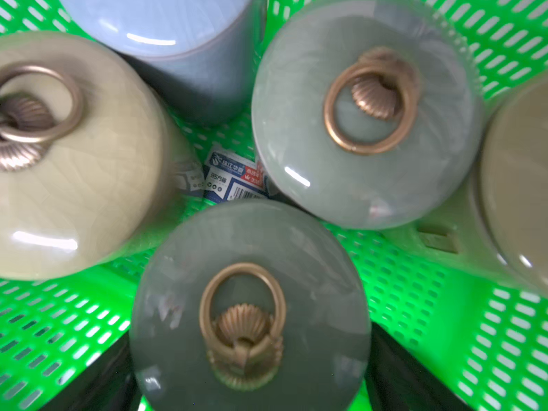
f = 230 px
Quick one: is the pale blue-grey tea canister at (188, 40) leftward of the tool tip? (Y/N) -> Y
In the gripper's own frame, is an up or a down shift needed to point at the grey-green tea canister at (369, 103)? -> up
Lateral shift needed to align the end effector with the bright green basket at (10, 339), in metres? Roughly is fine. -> 0.11 m to the left
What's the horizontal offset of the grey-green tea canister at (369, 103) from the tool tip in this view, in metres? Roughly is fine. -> 0.03 m to the right
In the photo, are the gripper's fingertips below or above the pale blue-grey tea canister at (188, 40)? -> below
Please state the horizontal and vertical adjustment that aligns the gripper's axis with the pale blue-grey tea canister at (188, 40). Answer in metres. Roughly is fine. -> 0.02 m to the left, then 0.10 m up
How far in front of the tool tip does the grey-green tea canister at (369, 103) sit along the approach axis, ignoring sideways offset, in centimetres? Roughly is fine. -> approximately 1 cm
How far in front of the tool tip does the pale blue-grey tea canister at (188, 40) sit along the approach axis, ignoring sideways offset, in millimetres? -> approximately 31 mm
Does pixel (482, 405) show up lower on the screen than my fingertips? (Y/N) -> Y
